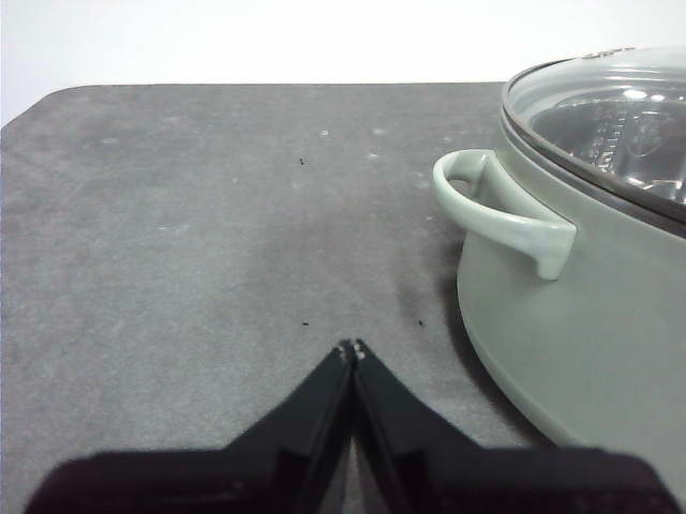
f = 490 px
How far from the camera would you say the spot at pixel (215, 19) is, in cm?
64.6

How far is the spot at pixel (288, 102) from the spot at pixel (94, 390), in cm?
46.7

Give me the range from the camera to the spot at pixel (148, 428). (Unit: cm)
23.9

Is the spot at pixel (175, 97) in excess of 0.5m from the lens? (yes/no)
yes

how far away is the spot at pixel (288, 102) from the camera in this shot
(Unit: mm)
631

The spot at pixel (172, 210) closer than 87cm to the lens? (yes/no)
yes

